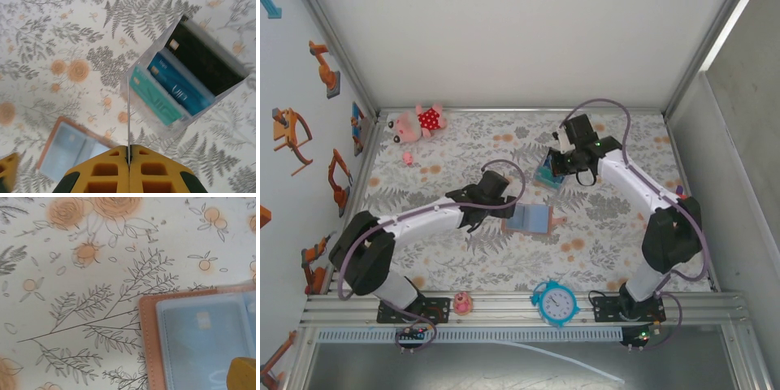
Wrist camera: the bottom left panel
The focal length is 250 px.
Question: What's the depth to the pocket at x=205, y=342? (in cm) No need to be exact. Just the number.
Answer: 17

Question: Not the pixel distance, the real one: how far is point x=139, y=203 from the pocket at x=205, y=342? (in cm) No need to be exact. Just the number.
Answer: 12

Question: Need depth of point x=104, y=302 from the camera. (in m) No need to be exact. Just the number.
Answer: 0.18

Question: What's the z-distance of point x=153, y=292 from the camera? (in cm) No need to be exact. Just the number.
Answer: 19

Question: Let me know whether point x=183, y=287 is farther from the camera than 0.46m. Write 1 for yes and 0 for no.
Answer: 0

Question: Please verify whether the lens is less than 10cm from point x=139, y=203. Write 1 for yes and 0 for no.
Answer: 0

